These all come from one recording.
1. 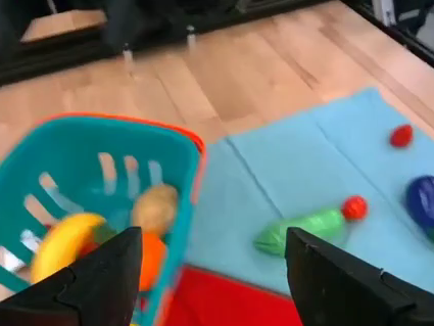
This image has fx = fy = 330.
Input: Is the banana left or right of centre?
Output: left
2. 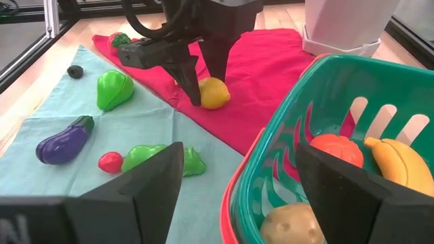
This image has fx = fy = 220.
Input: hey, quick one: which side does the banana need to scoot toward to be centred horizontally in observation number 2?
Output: left
